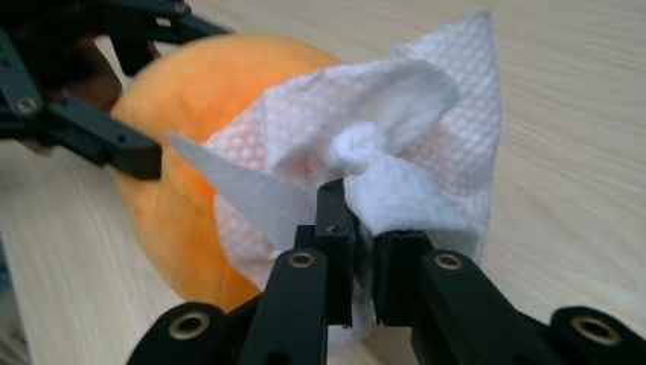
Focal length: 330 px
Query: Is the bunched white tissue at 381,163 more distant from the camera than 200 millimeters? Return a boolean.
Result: false
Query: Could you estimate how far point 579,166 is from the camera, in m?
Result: 0.195 meters
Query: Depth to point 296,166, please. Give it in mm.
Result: 99 millimeters
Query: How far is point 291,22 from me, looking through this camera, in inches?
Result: 14.3 inches
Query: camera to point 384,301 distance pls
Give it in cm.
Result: 7.7 centimeters
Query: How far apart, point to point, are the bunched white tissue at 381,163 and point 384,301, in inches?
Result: 1.3 inches
